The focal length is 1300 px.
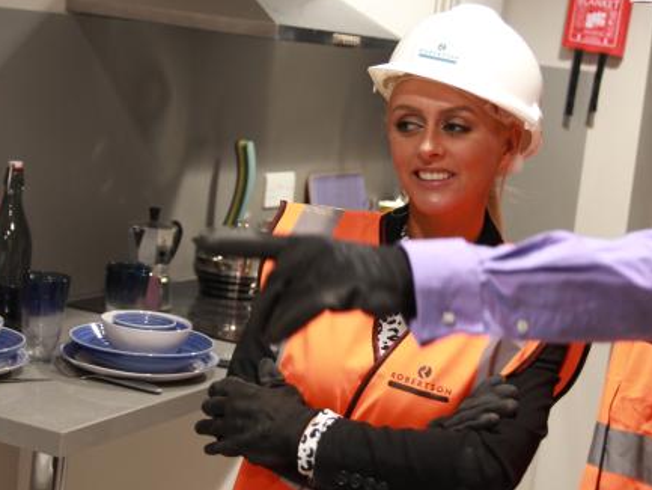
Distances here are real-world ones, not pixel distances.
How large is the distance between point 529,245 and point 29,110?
1753 mm

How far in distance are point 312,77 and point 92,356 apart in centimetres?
144

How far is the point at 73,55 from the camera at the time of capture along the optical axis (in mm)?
2658

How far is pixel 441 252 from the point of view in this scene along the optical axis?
1010 millimetres

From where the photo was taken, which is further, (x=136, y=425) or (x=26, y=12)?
(x=26, y=12)

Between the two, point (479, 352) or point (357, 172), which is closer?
point (479, 352)

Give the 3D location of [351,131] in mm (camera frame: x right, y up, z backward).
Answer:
(74, 324, -3730)

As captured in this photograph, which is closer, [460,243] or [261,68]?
[460,243]

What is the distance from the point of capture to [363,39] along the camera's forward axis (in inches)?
108

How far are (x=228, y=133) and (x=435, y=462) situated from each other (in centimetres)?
169

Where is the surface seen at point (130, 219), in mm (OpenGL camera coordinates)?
(-431, 57, -2908)

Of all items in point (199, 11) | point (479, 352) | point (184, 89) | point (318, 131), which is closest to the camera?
point (479, 352)

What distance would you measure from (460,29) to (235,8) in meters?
0.78

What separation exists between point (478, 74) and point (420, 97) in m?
0.09

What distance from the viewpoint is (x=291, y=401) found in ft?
5.64

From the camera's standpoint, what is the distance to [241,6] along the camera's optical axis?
8.12ft

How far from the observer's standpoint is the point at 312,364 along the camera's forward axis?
69.2 inches

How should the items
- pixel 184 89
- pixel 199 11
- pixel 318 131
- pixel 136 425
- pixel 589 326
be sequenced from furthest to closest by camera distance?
pixel 318 131, pixel 184 89, pixel 199 11, pixel 136 425, pixel 589 326

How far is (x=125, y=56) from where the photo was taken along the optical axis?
2799 mm

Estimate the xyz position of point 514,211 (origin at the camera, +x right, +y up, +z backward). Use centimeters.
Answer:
(58, 10, -400)

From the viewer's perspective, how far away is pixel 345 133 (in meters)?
3.70

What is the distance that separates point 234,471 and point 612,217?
1.59 meters

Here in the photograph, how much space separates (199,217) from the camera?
10.3ft
